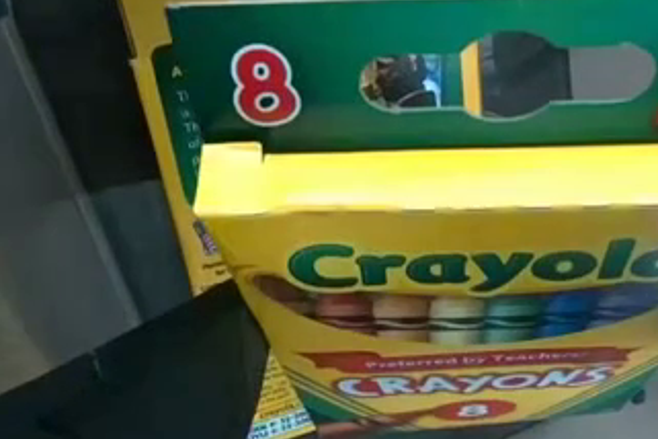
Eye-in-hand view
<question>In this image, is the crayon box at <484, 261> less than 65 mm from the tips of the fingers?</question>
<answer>yep</answer>
